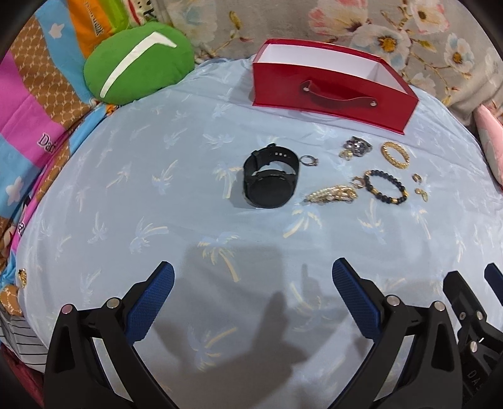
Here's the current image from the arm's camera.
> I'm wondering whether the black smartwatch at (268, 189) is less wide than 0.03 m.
No.
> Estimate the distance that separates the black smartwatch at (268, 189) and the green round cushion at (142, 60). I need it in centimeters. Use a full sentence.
The segment joining the black smartwatch at (268, 189) and the green round cushion at (142, 60) has a length of 55.0 cm.
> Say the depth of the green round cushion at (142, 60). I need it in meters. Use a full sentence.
Relative to the camera, the green round cushion at (142, 60) sits at a depth of 0.373 m.
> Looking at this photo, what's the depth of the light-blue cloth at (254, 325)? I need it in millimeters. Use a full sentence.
The estimated depth of the light-blue cloth at (254, 325) from the camera is 141 mm.
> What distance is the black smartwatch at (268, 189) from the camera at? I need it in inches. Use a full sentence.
The black smartwatch at (268, 189) appears at a camera distance of 7.4 in.
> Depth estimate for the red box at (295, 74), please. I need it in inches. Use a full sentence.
Looking through the camera, the red box at (295, 74) is about 10.6 in away.
